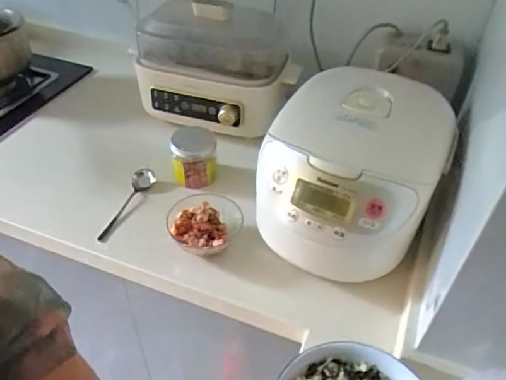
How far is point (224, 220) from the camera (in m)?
0.72
